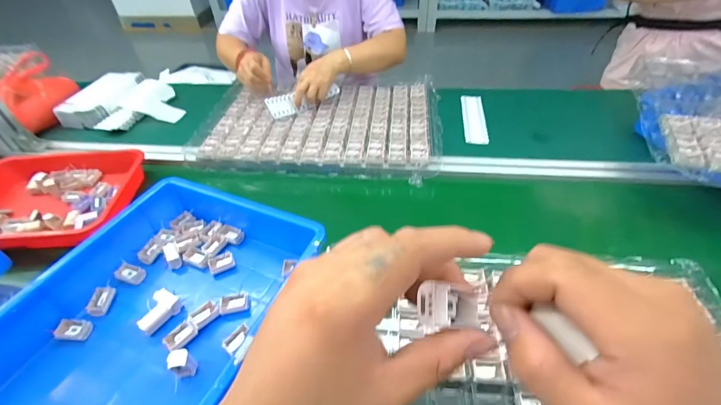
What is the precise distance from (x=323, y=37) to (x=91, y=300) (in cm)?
75.5

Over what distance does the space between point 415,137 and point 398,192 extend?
0.405 ft

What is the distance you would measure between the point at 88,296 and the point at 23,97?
58.2 centimetres

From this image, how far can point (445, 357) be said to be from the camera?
0.539ft

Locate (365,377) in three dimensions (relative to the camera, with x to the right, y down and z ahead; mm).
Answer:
(2, 75, 151)

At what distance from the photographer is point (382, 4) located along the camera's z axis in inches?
33.18

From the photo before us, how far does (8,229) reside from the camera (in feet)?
1.93

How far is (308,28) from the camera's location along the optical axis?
0.90 m

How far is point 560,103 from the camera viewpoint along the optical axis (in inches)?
29.80

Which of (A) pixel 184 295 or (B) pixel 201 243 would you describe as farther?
(B) pixel 201 243

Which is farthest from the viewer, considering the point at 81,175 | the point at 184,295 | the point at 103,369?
the point at 81,175

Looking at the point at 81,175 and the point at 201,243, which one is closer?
the point at 201,243

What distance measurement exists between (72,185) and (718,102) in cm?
118.4

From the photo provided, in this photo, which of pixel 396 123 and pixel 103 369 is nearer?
pixel 103 369

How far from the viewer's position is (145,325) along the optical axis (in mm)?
428

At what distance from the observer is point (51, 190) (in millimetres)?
648

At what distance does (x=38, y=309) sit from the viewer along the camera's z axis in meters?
0.42

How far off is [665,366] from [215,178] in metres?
0.70

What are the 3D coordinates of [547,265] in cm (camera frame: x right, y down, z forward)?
(8.2, 2.8, 15.6)

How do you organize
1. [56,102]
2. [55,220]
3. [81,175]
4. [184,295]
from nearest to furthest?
[184,295]
[55,220]
[81,175]
[56,102]

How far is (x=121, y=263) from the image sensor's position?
50.4 centimetres

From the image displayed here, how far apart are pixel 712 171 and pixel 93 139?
3.767 feet

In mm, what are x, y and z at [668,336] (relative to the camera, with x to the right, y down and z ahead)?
(115, 50, 132)
